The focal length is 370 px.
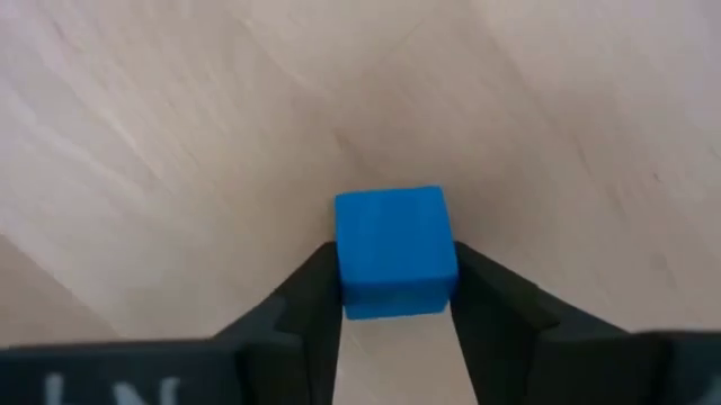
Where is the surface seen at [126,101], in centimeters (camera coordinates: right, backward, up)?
(-6.2, -9.6, 2.6)

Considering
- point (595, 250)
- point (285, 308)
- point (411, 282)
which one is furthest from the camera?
point (595, 250)

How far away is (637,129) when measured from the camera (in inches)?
3.99

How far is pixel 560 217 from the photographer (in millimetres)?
106

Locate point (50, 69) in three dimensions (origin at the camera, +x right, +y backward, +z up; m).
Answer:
(-0.081, -0.093, 0.034)

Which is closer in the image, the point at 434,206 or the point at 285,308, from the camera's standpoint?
the point at 285,308

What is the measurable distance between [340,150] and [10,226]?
96mm

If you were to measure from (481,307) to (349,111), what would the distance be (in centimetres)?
5.9

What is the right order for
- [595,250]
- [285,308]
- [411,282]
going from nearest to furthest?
[285,308]
[411,282]
[595,250]

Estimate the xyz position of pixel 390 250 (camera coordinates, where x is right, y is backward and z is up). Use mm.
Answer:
(8, -89, -12)

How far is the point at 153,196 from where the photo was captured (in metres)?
0.101

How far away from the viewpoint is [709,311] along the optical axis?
0.372ft

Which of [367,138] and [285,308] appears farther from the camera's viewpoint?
[367,138]

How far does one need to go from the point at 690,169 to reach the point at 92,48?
0.555 feet

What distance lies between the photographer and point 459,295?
8.8 cm

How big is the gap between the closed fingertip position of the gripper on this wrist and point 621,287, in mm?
72

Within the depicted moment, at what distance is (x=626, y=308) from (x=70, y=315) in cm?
17.2

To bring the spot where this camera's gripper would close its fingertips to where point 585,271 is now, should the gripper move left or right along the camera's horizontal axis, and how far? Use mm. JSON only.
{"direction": "right", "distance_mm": 59}

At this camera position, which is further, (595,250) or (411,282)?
(595,250)

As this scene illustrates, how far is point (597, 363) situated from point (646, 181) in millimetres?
84

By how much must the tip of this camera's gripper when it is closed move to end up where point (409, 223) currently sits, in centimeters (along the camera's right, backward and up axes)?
(0.2, 1.7, 1.3)

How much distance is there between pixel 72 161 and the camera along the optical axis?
9.8cm

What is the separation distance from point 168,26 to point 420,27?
0.066 meters

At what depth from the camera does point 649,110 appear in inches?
3.94

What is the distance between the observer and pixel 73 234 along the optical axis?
4.04 inches

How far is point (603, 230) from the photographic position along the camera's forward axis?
0.107 m
